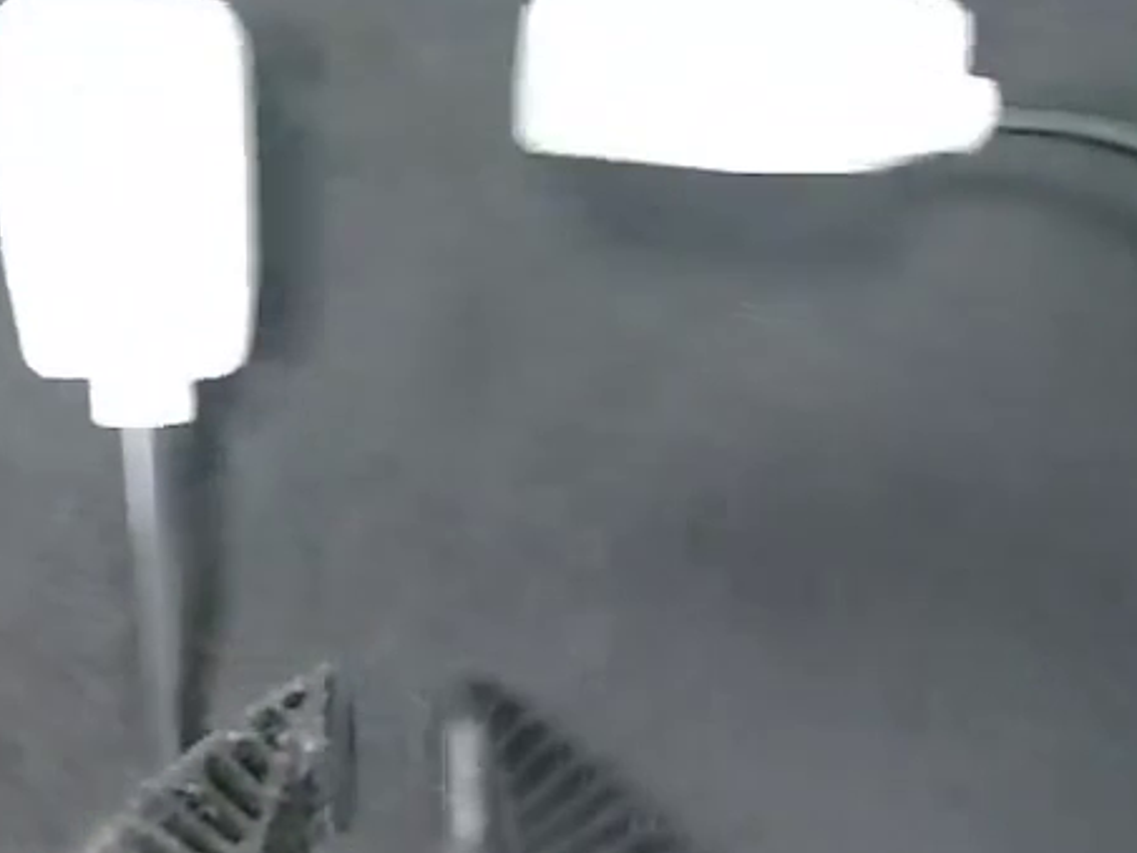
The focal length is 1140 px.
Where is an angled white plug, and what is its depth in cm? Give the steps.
Position in the image: (705, 66)
Opposite edges: (516, 69), (969, 69)
Apparent size = 969 - 516 = 453 px
True size: about 6.0 cm
Distance = focal length * true size / apparent size = 1140 * 6.0 / 453 = 15.1 cm
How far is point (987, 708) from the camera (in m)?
0.19
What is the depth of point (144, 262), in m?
0.15
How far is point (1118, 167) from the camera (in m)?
0.17
